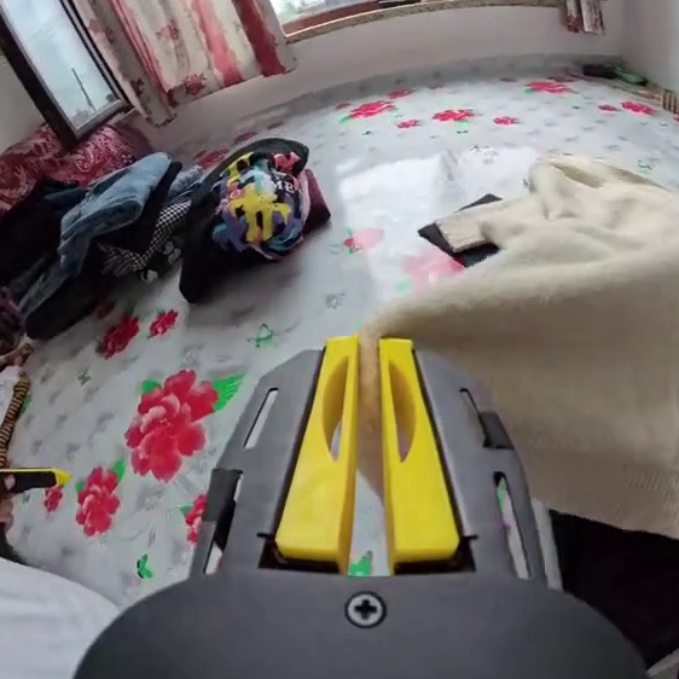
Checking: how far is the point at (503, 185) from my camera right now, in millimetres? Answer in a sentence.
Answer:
From where the picture was taken, the point at (503, 185) is about 743 mm away.
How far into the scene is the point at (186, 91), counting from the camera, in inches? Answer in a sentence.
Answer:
The distance between the lens and the point at (186, 91) is 59.0 in.
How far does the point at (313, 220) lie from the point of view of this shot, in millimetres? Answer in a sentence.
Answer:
Seen from the camera, the point at (313, 220) lies at a depth of 796 mm.
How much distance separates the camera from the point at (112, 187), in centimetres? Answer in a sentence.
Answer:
Looking through the camera, the point at (112, 187) is about 73.6 cm away.
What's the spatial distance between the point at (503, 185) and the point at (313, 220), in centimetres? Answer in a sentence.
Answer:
The direct distance between the point at (503, 185) and the point at (313, 220) works out to 48.6 cm.
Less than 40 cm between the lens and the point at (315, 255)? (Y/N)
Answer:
N
